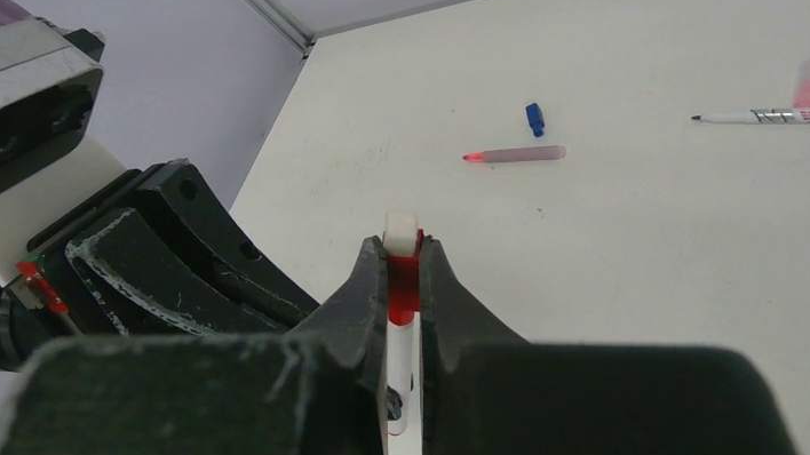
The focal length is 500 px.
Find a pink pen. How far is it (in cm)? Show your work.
Pixel: (533, 153)
Endpoints: (463, 157), (565, 151)
Span in pixels = √((565 - 463)² + (157 - 151)²) = 102 px
Actual span ≈ 10.2 cm
Depth = focal length × actual span / span in pixels = 500 × 10.2 / 102 = 50.0 cm
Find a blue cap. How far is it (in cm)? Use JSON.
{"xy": [533, 113], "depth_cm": 46.7}
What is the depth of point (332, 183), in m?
0.614
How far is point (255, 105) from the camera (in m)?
0.852
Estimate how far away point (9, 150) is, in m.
0.134
